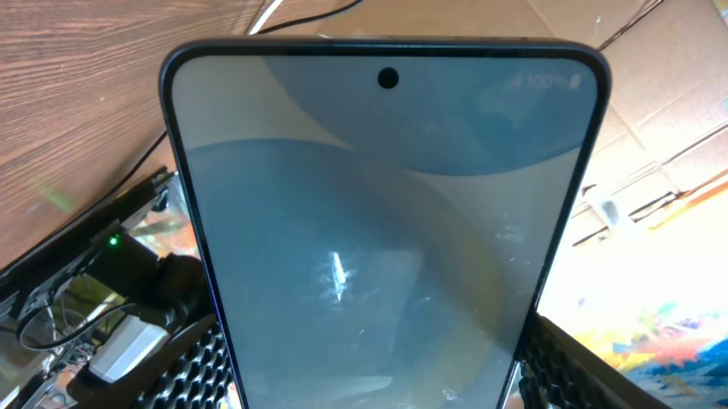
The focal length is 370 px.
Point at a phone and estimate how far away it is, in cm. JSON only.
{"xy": [382, 155], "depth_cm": 6.7}
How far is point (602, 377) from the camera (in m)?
0.065
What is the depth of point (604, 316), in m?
1.105
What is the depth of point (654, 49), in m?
0.714
